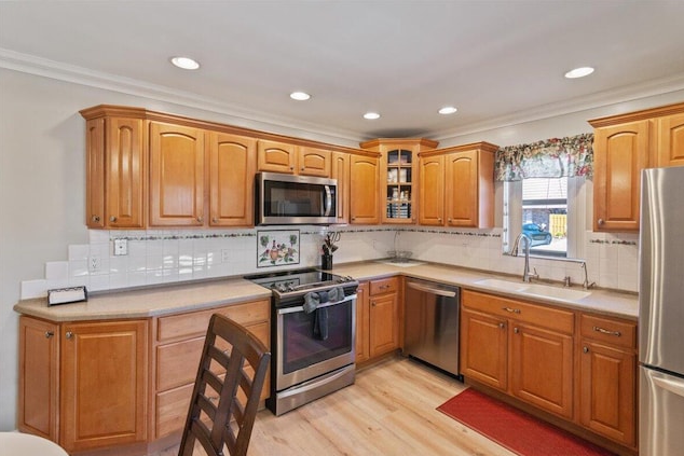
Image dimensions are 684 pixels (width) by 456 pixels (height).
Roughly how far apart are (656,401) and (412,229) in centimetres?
273

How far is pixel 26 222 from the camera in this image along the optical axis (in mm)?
2189

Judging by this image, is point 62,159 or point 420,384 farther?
point 420,384

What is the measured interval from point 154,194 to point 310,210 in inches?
49.6

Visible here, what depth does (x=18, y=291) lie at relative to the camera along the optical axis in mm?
2161

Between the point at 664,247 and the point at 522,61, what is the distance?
1.33 meters

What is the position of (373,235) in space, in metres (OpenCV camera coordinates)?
(0.40, 0.09, 4.18)

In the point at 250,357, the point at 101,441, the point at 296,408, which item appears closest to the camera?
the point at 250,357

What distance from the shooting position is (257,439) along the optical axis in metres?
2.27

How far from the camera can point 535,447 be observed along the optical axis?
2222 millimetres

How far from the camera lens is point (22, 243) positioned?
2.18 meters

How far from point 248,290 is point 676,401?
264cm

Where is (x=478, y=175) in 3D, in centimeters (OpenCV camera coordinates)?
(133, -51, 326)

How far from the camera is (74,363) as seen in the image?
1.96 meters

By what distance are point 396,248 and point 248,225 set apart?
7.23 ft

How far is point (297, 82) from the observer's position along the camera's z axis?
248 cm

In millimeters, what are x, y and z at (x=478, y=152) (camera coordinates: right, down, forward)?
(1328, -735, 3262)

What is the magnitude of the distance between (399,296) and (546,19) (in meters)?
2.57

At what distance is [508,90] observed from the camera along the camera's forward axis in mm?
2597

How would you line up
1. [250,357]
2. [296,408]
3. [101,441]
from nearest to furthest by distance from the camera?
[250,357], [101,441], [296,408]

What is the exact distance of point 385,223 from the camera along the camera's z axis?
12.5 ft

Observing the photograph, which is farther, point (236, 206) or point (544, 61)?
point (236, 206)
